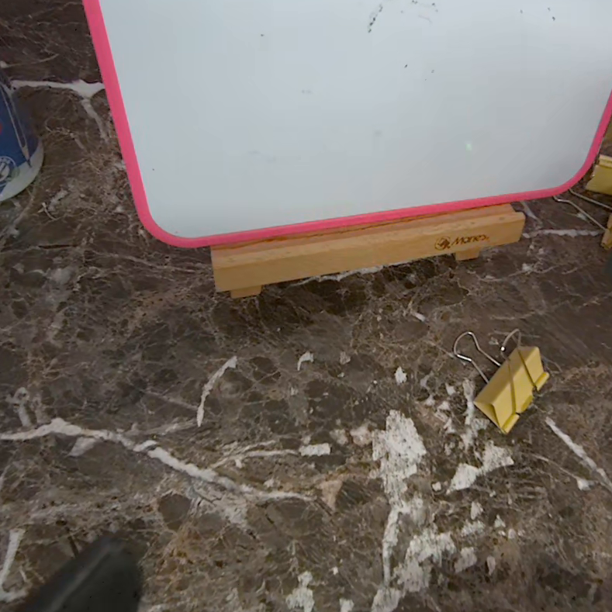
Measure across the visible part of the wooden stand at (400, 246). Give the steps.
True size ≈ 18.6 cm
Edge pixels: (213, 274), (522, 228)
Apparent size = √((522 − 213)² + (274 − 228)²) = 312 px
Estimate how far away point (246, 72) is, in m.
0.237
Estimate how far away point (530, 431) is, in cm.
33.5
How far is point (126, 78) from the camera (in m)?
0.222
